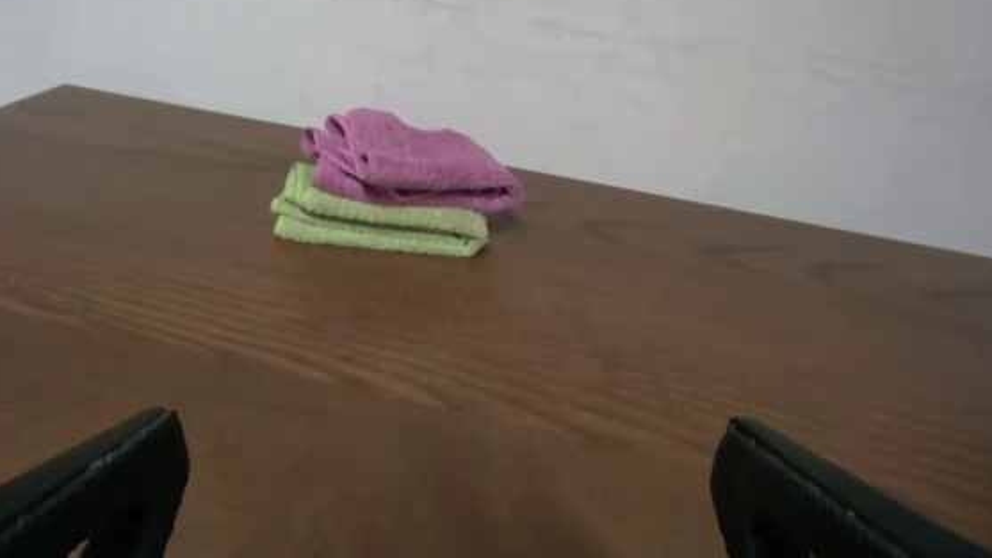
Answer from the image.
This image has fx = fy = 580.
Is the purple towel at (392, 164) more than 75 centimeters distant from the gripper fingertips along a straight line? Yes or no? no
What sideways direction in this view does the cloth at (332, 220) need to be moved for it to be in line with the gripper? right
